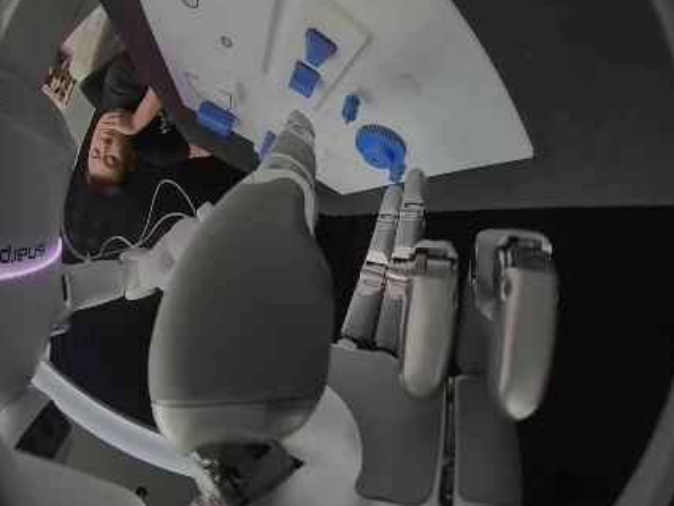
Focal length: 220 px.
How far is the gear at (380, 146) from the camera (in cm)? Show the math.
Real size ≈ 6.6 cm
Endpoints: (357, 130), (405, 165)
Apparent size = √((405 − 357)² + (165 − 130)²) = 59 px
Depth = focal length × real size / apparent size = 220 × 6.6 / 59 = 24.6 cm
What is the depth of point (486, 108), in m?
0.14
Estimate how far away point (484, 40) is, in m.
0.10
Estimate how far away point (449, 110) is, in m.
0.16
